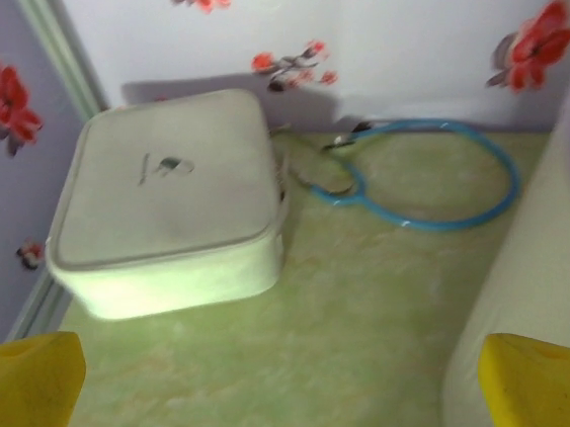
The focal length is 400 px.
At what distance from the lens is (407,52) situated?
0.51 metres

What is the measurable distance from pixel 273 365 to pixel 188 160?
0.753 ft

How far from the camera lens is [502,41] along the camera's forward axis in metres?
0.49

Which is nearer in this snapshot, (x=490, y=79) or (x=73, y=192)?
(x=73, y=192)

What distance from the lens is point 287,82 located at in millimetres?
552

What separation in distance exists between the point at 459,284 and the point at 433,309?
0.04 m

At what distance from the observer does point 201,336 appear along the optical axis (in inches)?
15.82

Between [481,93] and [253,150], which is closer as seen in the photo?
[253,150]

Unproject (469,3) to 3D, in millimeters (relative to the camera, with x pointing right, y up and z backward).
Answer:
(214, 244, -458)

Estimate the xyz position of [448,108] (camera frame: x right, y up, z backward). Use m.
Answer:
(0.231, 0.149, -0.565)

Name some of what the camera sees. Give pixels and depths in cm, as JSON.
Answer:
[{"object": "box", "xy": [169, 199], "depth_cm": 39.6}]

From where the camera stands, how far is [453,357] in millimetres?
348

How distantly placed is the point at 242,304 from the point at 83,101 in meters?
0.39

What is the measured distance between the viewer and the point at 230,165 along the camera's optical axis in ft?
1.39

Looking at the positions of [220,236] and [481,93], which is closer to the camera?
[220,236]

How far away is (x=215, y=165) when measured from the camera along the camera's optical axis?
0.42m

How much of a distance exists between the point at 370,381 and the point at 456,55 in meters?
0.41

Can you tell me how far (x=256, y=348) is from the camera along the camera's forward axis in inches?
15.36
